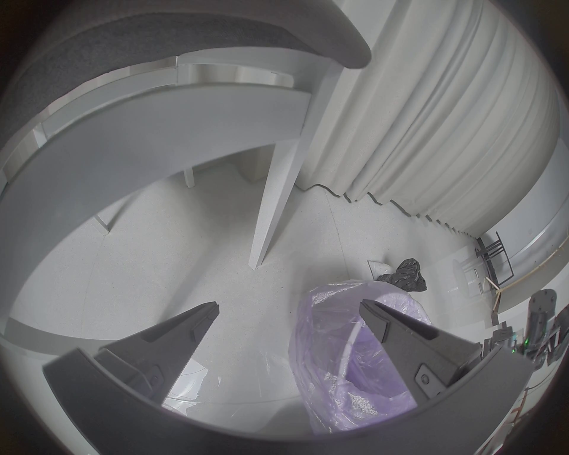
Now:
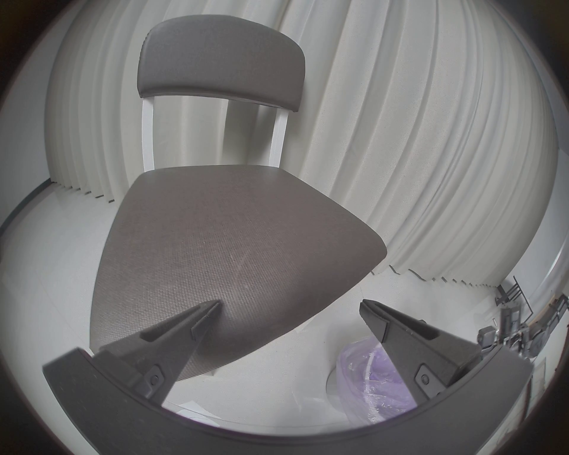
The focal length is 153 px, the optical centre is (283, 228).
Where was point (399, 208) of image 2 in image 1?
[383, 109]
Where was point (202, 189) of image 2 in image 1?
out of view
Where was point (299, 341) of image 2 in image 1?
[245, 289]
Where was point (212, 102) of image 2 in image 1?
out of view
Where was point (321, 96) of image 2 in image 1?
out of view
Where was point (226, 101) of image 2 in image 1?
out of view
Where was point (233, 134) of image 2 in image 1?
out of view
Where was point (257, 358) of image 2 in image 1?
hidden
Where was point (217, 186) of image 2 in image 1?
out of view
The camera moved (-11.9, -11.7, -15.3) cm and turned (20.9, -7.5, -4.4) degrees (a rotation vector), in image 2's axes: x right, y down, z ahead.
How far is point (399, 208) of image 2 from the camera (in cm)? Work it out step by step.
Same point in image 1: (383, 109)
Lens distortion: too large to triangulate
Estimated depth ≈ 55.6 cm
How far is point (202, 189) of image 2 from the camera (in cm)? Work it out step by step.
Same point in image 1: out of view, so can't triangulate
Estimated depth ≈ 22.0 cm
